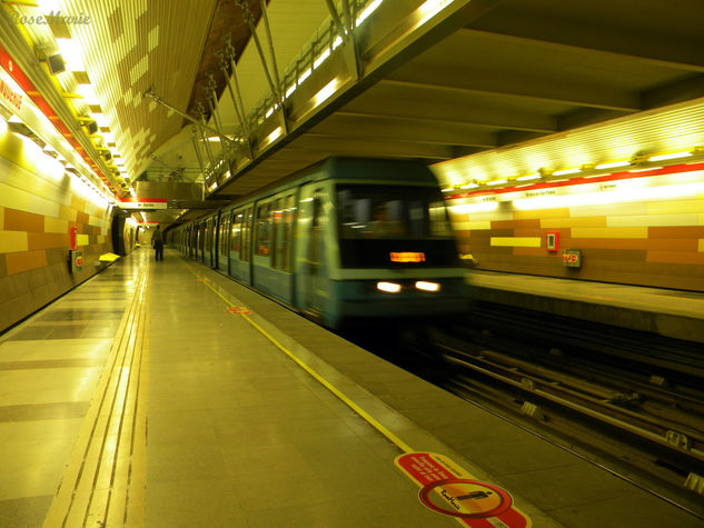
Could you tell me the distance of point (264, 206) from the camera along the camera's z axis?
1206 centimetres

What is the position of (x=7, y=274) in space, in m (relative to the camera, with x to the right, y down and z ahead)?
(-5.01, 0.15, 7.54)

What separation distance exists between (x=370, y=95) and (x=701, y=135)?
23.0ft

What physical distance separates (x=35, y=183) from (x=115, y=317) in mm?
2691

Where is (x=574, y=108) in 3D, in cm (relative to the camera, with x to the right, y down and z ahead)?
(381, -266, 889)

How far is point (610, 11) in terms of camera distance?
17.1 ft

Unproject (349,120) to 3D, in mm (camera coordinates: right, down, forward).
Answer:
(-41, -2630, 9523)

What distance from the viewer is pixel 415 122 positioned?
9.89 meters

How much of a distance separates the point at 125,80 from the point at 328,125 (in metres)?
6.03

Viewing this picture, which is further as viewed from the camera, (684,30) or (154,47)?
(154,47)

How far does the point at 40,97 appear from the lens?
771cm

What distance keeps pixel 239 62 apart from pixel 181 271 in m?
8.70

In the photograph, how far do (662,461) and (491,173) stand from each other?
11597 mm

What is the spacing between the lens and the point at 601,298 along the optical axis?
11.0 m

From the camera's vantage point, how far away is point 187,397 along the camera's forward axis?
4.62 meters

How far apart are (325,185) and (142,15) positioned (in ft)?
16.3

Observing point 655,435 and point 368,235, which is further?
point 368,235

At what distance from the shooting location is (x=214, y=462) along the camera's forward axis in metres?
3.29

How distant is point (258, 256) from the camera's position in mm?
12406

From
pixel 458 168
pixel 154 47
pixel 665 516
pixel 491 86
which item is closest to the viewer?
pixel 665 516

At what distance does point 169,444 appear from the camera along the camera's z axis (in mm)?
3582

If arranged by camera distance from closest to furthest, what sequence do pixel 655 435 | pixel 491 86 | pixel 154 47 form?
pixel 655 435, pixel 491 86, pixel 154 47

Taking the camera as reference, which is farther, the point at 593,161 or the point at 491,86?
the point at 593,161
